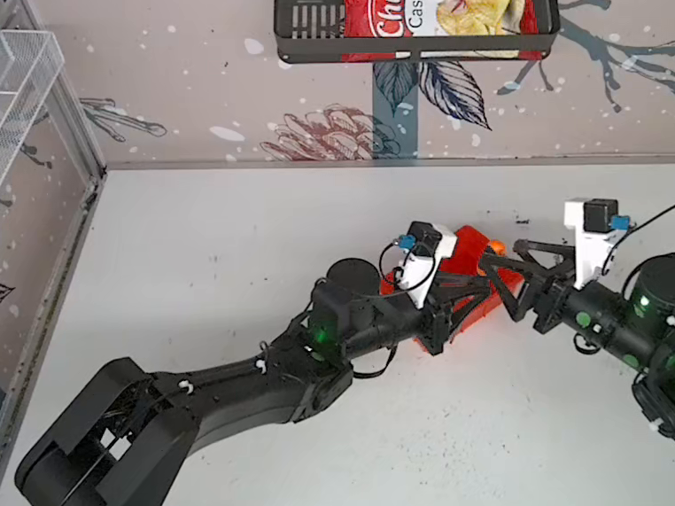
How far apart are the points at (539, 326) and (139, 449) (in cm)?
40.7
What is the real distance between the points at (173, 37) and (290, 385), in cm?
69.2
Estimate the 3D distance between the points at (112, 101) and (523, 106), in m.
0.752
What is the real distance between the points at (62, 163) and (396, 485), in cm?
82.4
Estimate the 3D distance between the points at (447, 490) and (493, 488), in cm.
6.1
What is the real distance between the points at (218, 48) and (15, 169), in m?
0.406
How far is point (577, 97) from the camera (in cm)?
118.5
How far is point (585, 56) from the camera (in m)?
1.111
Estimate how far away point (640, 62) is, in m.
1.122
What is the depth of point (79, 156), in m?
1.212
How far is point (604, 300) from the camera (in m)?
0.660
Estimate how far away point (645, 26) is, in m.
1.068
